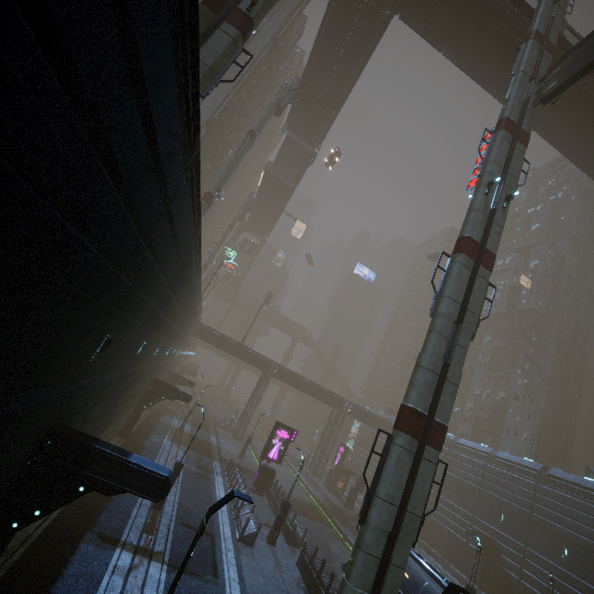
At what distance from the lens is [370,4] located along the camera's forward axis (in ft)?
84.8

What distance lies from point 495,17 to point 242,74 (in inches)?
1007

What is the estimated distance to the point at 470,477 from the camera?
3772cm

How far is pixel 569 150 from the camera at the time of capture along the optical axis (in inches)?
1161

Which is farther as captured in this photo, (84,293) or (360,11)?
(360,11)

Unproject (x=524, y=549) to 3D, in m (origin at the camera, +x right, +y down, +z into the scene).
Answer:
(22.60, 25.08, 29.45)

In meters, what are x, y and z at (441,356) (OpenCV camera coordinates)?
(6.44, 2.67, 13.26)

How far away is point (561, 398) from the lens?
51.8 m

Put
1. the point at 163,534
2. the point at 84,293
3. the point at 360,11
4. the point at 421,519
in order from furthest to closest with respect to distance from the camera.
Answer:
1. the point at 360,11
2. the point at 163,534
3. the point at 421,519
4. the point at 84,293

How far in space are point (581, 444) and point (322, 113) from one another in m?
92.6

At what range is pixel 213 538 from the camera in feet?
53.3

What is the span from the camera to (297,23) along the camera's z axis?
47375 millimetres

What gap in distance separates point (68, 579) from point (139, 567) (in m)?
2.72

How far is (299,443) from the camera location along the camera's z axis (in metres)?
73.1

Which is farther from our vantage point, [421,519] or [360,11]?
[360,11]

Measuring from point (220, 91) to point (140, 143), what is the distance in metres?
36.8

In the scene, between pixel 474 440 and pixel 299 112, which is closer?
pixel 299 112

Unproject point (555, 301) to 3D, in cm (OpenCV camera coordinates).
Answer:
(4800, 78, 5516)

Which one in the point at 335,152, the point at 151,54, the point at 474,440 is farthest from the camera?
the point at 474,440

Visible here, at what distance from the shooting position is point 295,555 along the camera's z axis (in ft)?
62.0

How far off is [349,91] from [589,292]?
60654 millimetres

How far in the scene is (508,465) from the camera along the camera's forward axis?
35.0 metres

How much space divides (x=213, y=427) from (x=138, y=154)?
44.6 meters
